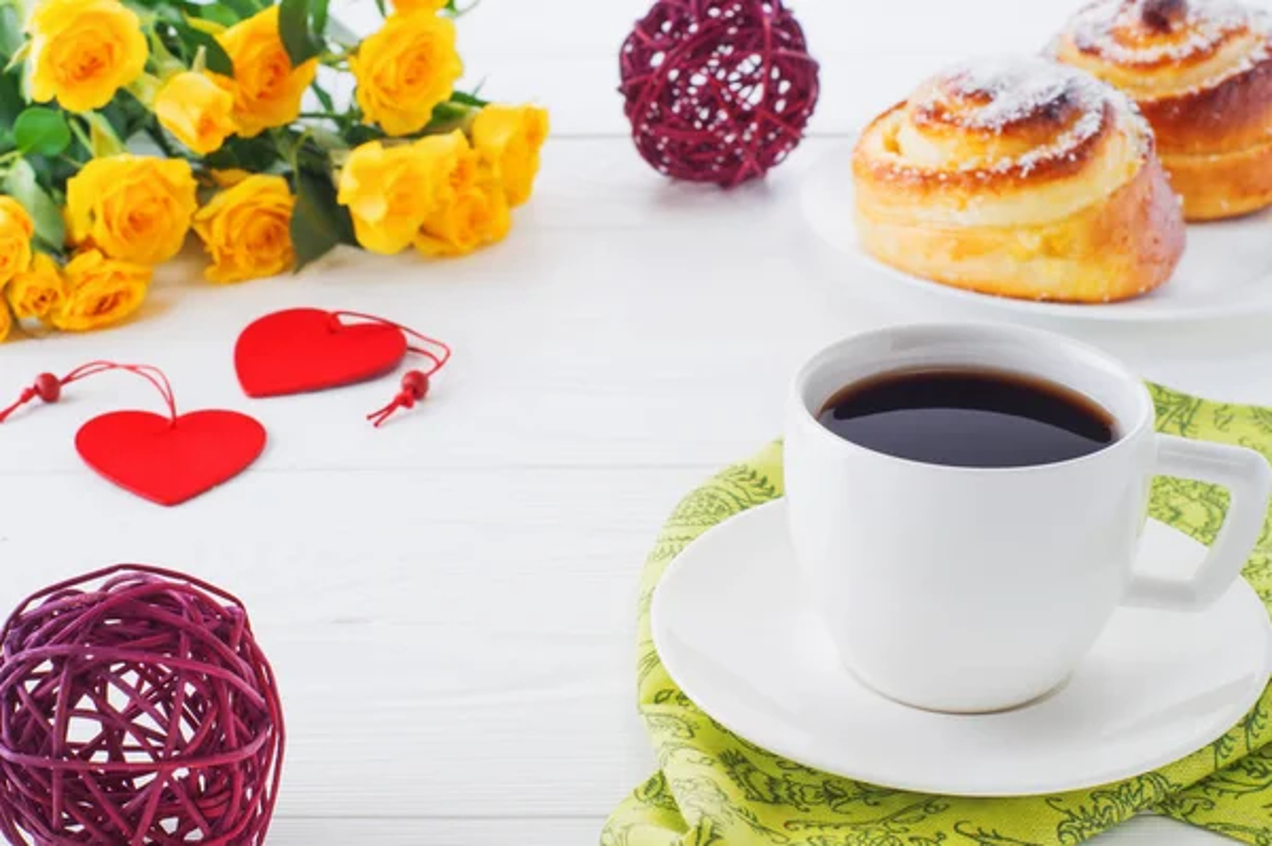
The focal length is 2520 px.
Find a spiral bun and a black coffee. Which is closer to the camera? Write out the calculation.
Spiral bun: pixel (1018, 185), depth ≈ 75.8 cm
Black coffee: pixel (967, 418), depth ≈ 56.9 cm
Compare the depths: 56.9 < 75.8
Closer: black coffee
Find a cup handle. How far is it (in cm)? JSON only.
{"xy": [1234, 524], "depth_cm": 56.1}
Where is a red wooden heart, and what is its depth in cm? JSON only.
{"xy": [170, 450], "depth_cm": 71.2}
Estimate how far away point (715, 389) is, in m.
0.746
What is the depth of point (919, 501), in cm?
54.0
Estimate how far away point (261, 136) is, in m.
0.860
